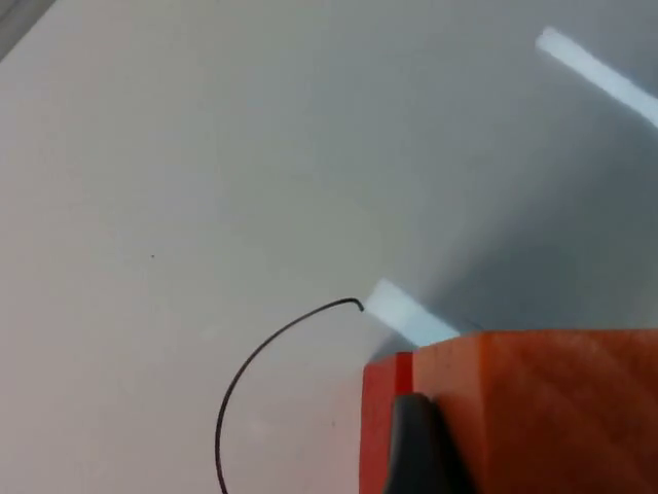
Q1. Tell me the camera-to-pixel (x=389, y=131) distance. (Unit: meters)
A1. 0.243 metres.

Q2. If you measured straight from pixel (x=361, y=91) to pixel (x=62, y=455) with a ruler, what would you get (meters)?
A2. 0.167 metres.

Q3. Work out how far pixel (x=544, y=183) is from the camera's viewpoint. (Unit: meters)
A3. 0.244 metres.

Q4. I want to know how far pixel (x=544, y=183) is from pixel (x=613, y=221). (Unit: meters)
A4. 0.030 metres.

